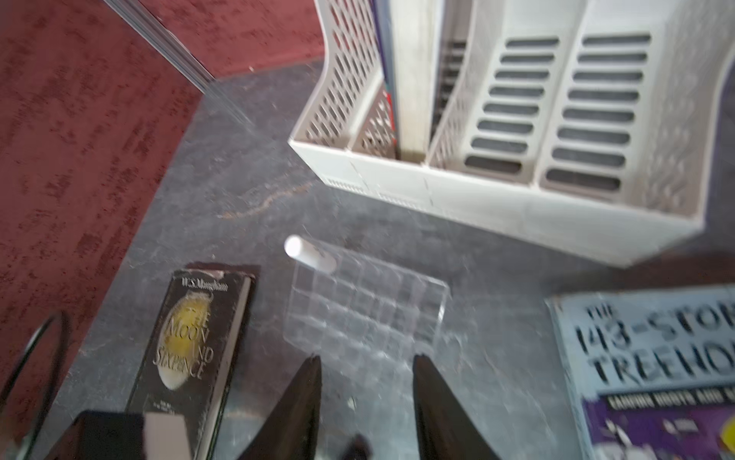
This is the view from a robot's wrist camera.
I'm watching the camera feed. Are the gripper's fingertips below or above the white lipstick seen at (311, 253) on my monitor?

below

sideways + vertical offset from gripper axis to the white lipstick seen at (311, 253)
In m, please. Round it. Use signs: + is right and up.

(-0.05, -0.04)

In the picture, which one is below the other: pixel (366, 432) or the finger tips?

pixel (366, 432)

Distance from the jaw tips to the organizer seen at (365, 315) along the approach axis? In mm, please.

148

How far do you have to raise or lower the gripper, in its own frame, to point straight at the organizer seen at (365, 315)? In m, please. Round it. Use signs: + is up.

-0.12

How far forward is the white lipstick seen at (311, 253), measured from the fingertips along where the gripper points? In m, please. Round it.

0.14

